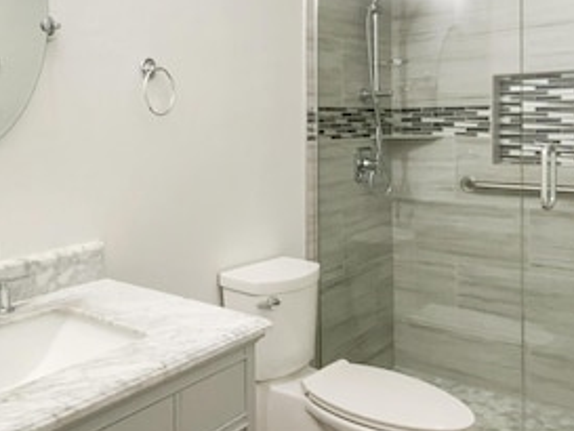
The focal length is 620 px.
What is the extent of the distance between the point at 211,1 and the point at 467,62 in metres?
1.24

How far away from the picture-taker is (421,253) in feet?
9.77

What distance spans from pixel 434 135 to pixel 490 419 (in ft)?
3.76

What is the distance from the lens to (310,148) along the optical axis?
252cm

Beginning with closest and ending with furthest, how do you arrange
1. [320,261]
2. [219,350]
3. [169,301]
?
[219,350] < [169,301] < [320,261]

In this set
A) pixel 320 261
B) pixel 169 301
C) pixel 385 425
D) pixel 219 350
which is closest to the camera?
pixel 219 350

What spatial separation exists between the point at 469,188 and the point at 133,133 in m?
1.64

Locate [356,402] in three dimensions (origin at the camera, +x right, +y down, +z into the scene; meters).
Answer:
(0.18, 0.55, 1.95)

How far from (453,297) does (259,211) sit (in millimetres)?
1113

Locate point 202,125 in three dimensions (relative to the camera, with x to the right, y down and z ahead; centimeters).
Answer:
(-27, -29, 194)

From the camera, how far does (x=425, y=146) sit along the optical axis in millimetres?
2886

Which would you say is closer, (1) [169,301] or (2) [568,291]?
(1) [169,301]

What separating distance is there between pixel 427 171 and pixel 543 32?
0.68m

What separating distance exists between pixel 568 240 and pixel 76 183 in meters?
2.03

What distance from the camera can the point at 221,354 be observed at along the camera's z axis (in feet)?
4.02

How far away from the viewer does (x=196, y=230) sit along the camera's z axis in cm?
193

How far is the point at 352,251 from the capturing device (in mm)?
2777

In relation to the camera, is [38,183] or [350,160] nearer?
[38,183]

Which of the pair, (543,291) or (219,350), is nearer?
(219,350)

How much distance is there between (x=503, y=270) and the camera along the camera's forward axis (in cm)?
283

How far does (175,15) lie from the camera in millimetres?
1795

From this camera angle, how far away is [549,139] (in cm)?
273

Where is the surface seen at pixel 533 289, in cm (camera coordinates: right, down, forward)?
(94, 29, 283)
